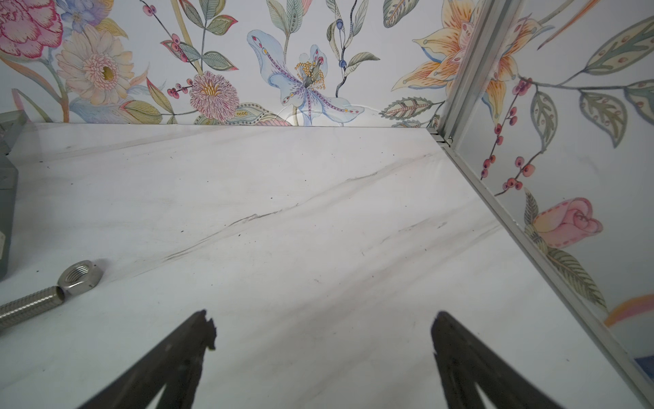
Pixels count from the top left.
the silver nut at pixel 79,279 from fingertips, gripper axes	left 195 mm, down 58 mm, forward 79 mm
